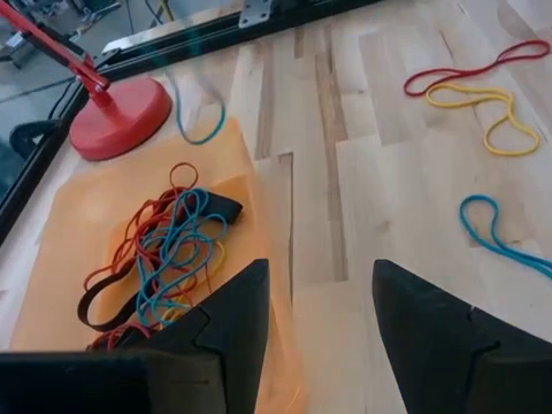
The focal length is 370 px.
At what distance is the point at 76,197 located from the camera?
0.373 m

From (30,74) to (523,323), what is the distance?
4.023 m

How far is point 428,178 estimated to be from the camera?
0.310m

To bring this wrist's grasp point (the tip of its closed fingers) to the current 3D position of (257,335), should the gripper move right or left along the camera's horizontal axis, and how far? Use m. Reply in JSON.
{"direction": "left", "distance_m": 0.018}

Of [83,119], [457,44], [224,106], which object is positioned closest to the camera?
[457,44]

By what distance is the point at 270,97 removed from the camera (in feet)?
1.510

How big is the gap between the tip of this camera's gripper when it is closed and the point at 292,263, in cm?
19.4

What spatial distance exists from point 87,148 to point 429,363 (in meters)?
0.506

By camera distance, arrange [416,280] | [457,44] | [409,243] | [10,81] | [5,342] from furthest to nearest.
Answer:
[10,81]
[457,44]
[5,342]
[409,243]
[416,280]

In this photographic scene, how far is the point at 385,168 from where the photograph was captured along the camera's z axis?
0.332 meters

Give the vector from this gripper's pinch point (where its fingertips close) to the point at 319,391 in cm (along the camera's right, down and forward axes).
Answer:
(1.4, 9.8, 12.5)

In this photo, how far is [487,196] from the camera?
0.922ft

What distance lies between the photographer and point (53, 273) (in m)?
0.384

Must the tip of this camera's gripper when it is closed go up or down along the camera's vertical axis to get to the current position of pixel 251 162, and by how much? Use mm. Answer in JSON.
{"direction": "up", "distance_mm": 66}

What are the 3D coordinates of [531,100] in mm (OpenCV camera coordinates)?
(231, -96, 326)

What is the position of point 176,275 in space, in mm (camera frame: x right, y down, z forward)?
(-86, 59, 325)

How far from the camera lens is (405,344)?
3.23 inches

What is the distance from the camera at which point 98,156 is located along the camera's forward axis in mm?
486

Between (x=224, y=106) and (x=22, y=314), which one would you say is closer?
(x=22, y=314)

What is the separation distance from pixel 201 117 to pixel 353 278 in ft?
1.004

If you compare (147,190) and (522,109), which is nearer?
(522,109)

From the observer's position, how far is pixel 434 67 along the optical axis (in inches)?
15.64

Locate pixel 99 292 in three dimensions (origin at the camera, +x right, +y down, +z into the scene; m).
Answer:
(-0.154, 0.075, 0.328)

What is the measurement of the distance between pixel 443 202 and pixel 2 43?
438.5 centimetres

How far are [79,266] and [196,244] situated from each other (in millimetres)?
135

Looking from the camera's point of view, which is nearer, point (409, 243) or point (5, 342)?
point (409, 243)

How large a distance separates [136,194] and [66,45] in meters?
0.235
